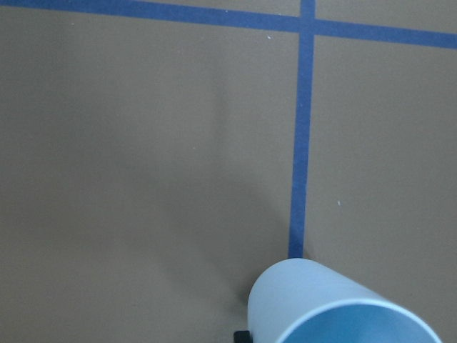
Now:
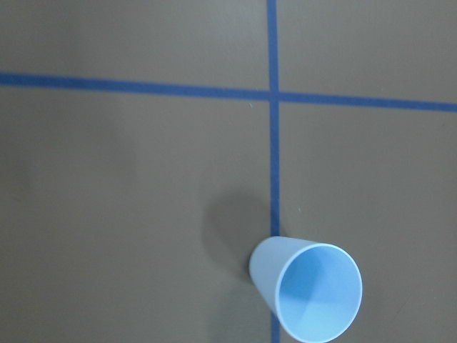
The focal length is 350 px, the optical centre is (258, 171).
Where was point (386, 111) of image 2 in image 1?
out of view
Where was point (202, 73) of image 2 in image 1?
out of view
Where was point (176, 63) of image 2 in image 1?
out of view
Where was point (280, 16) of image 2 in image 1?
out of view
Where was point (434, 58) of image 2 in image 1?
out of view
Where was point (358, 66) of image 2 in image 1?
out of view
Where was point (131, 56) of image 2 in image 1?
out of view
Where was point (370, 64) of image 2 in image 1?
out of view
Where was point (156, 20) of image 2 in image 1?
out of view
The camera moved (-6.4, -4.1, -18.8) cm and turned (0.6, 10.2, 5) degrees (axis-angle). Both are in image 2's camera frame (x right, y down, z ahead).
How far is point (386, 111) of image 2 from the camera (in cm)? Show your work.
In image 1: out of view, so can't triangulate
Estimated depth ≈ 39.1 cm
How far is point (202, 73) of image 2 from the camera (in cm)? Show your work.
In image 1: out of view, so can't triangulate
Estimated depth ≈ 32.7 cm
